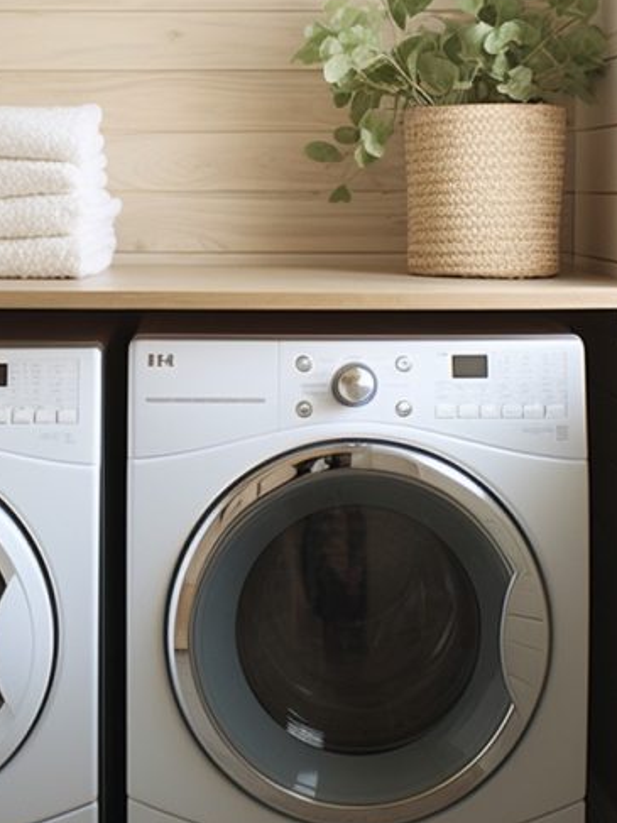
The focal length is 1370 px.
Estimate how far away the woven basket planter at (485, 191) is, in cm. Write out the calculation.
Edge pixels: (484, 104), (484, 279)
True span: about 25.0 cm
Span in pixels = 279 - 104 = 175 px
Depth = focal length * true span / span in pixels = 1370 * 25.0 / 175 = 195.7 cm
